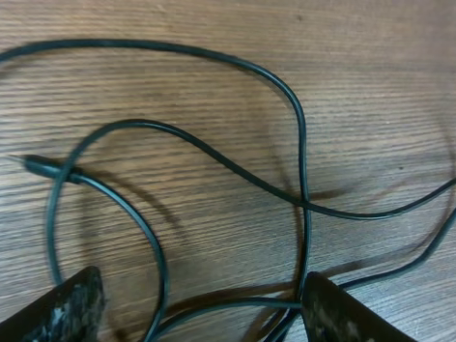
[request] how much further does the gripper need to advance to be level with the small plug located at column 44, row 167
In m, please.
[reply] About 0.041 m
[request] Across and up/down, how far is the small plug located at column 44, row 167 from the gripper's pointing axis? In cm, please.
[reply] 6.4 cm to the left, 2.0 cm up
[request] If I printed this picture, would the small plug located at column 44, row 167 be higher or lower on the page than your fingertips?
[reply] Higher
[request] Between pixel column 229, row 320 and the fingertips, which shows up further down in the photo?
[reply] Pixel column 229, row 320
